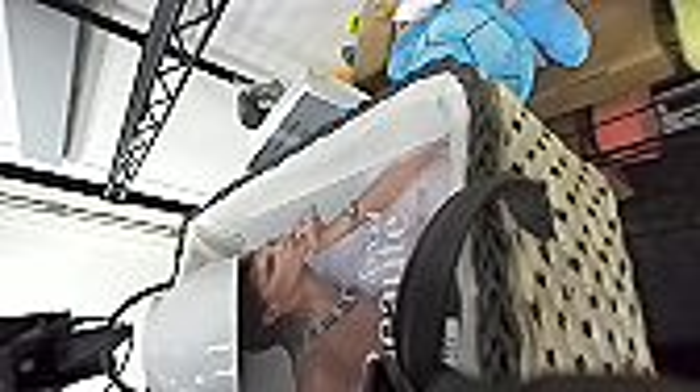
proximity winner the spot at pixel (72, 248) vs the spot at pixel (589, 77): The spot at pixel (589, 77).
the spot at pixel (64, 131) behind the spot at pixel (347, 35) (depth): 35.3 cm.
the spot at pixel (293, 118) range from camera: 44.9 cm.
the spot at pixel (272, 43) depth: 77.7 cm.
the spot at pixel (22, 135) depth from viewpoint: 112.4 cm.
